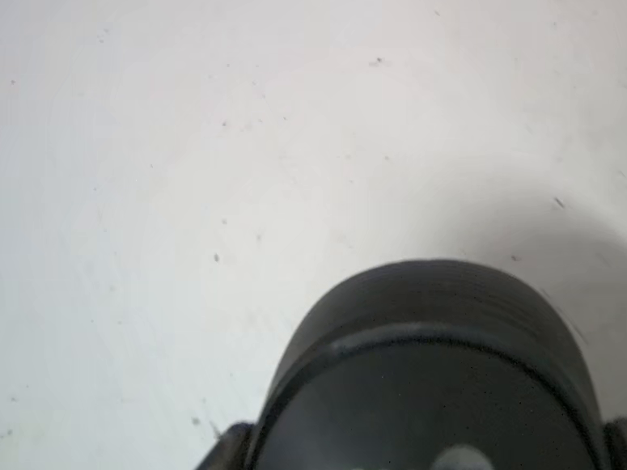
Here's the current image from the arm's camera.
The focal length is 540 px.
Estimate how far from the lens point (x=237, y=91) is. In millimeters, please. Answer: 202mm
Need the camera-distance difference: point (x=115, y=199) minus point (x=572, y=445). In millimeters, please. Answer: 138mm
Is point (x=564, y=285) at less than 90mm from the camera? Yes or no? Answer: no
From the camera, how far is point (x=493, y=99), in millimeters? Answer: 157mm
